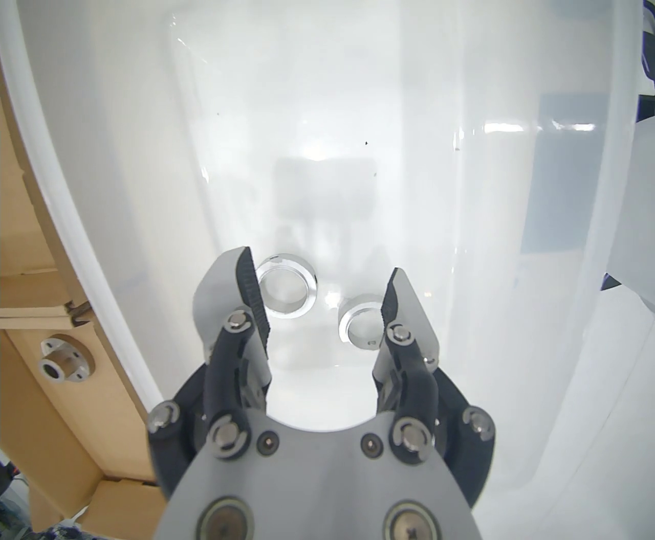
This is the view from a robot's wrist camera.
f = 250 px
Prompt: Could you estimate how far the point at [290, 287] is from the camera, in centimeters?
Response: 19.3

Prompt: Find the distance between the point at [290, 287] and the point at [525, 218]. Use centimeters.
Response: 17.7

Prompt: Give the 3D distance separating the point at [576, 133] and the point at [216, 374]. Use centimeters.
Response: 24.4

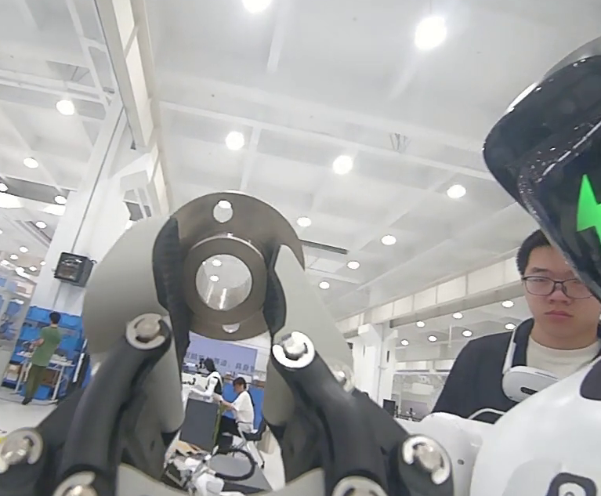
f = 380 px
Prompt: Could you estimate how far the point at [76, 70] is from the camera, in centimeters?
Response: 487.3

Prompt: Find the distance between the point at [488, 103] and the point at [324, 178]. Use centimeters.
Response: 259.4

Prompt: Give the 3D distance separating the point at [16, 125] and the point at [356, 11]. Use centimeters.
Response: 575.2

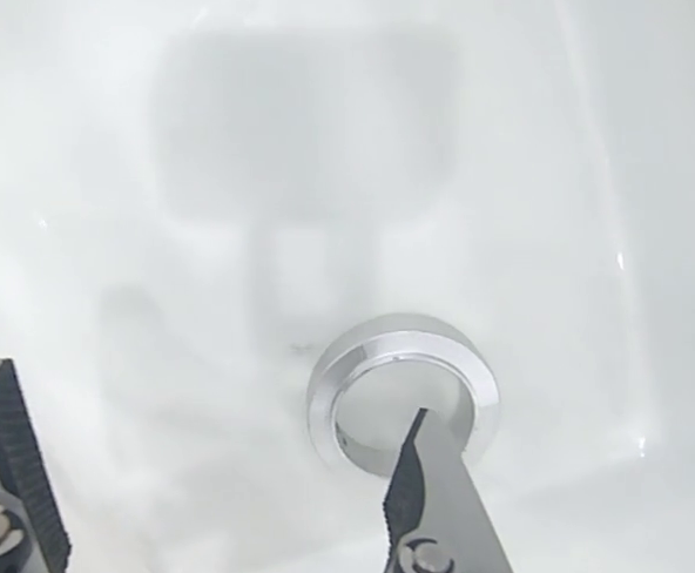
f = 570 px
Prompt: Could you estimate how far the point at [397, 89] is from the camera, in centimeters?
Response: 14.5

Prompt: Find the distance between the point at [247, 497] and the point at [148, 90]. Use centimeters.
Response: 11.9

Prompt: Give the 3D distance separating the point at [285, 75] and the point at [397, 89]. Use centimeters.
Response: 2.6

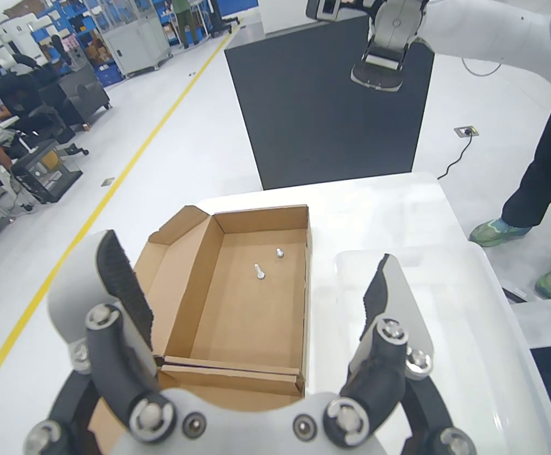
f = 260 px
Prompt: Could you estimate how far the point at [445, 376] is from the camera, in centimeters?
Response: 35.2

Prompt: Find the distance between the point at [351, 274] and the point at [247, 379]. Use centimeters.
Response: 26.0

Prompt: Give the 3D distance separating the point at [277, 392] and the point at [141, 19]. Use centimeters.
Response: 632.4

